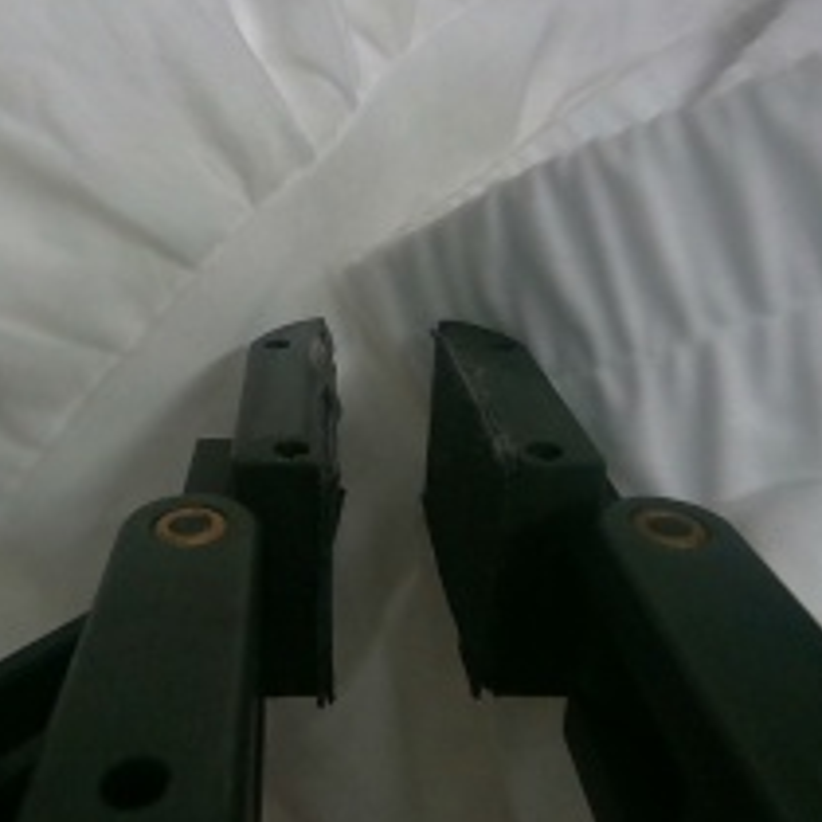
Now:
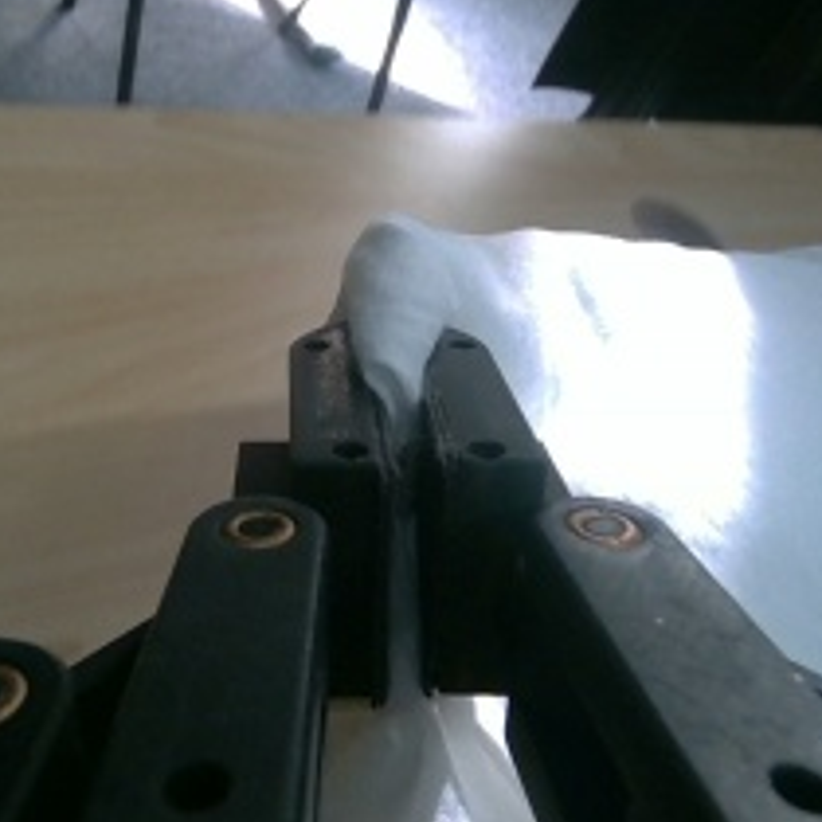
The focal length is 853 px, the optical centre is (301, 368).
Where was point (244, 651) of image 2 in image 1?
on the gripper
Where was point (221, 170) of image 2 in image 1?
out of view
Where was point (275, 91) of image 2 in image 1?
out of view
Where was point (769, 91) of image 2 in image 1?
out of view
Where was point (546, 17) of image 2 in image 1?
out of view
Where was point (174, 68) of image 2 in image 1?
out of view
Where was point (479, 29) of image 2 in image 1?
out of view
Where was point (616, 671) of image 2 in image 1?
on the gripper
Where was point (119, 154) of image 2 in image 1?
out of view
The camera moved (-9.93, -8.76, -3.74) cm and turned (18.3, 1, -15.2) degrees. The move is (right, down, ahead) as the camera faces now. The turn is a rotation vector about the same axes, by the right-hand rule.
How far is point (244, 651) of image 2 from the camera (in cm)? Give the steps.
Match in image 1: it moves with the camera, so can't triangulate
Depth by eye ≈ 5.9 cm
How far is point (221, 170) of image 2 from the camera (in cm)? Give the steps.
Match in image 1: out of view, so can't triangulate
Depth by eye ≈ 31.8 cm
